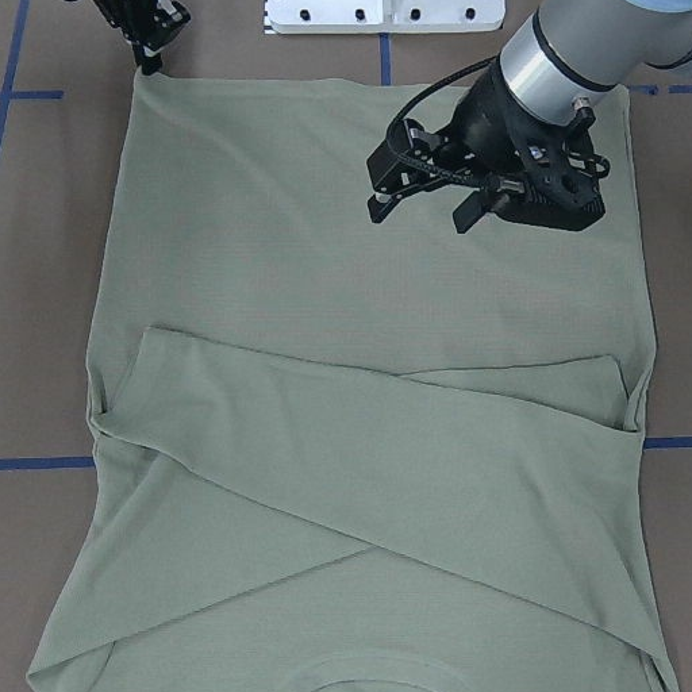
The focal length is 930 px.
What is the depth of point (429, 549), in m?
0.791
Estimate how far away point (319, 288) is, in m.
0.895
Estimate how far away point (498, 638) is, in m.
0.769
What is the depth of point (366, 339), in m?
0.877
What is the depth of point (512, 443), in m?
0.829
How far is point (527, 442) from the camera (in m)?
0.822
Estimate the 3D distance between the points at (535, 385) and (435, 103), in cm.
33.2
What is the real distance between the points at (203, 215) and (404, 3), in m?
0.328
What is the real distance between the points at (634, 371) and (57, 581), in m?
0.533
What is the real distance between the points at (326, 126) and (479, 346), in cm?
29.2
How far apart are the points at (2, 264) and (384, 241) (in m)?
0.365
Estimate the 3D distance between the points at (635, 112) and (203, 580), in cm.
64.1
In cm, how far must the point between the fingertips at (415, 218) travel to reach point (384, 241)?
13.2
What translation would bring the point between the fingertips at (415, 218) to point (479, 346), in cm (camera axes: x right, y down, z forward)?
5.6, 11.0, 8.6
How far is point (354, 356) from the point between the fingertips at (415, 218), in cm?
15.5
